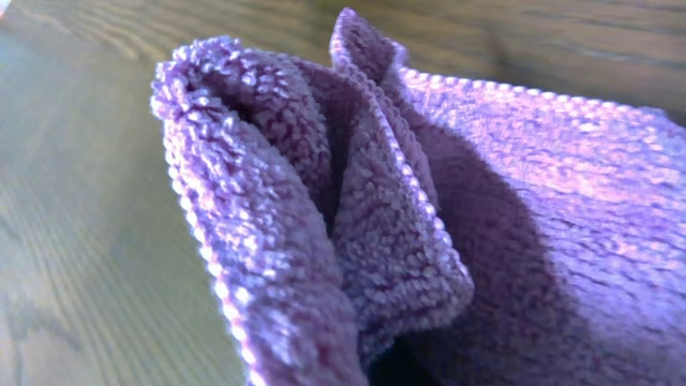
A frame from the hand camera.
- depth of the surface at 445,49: 0.152 metres
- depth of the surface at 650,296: 0.096 metres
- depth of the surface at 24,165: 0.332 metres
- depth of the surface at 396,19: 0.170 metres
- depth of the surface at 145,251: 0.210 metres
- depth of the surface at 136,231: 0.220 metres
